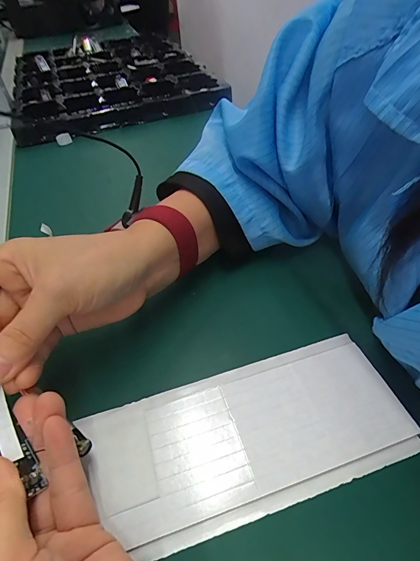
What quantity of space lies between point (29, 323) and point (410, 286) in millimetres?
207

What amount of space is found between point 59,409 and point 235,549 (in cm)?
10.9

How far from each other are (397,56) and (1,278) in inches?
9.89

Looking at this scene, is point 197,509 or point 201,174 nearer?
point 197,509

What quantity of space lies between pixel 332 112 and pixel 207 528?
26.0cm

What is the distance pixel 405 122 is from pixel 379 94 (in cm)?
2.9

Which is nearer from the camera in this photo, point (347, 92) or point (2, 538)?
point (2, 538)

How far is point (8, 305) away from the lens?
0.208 m

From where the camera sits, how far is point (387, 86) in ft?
0.626

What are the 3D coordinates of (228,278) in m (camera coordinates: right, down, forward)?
(0.016, -0.002, 0.291)

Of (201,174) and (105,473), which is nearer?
(105,473)

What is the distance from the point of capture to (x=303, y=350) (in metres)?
0.236

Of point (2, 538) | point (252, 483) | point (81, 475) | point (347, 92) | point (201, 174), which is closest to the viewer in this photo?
point (2, 538)

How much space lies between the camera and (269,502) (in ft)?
0.584

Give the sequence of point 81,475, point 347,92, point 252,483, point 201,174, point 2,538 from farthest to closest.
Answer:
point 201,174 > point 347,92 > point 252,483 > point 81,475 > point 2,538

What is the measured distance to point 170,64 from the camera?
0.622 meters

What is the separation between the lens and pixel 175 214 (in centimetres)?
24.5

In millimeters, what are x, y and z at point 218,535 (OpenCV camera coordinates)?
(4, 125, 171)

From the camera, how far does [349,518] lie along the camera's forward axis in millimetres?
176

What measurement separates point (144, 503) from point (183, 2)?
8.310 ft

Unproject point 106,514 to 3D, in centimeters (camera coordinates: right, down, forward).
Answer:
(-5.3, 12.0, 17.8)

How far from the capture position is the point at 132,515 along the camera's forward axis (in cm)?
17.5

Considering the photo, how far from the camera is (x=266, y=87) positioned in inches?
9.85
